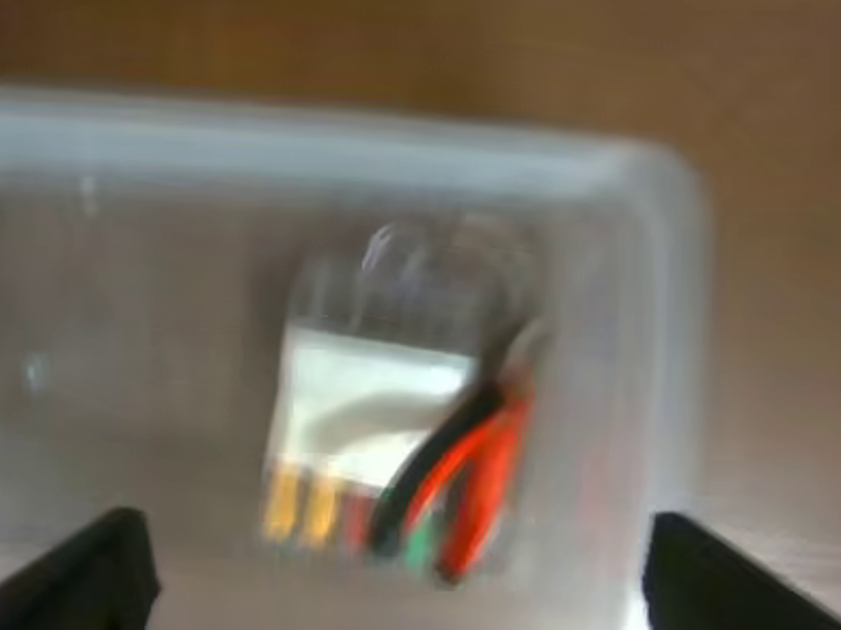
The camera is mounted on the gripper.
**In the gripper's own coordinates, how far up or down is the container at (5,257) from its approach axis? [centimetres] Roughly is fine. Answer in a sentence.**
The TCP, moving up or down in the gripper frame to center on the container at (5,257), needs to go 3 centimeters down.

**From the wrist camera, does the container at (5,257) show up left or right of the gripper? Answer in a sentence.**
To line up with the container, the gripper must shift left.

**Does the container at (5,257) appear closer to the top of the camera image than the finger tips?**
Yes.

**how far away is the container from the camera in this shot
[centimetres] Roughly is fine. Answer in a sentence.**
The z-distance from the camera to the container is 28 centimeters.

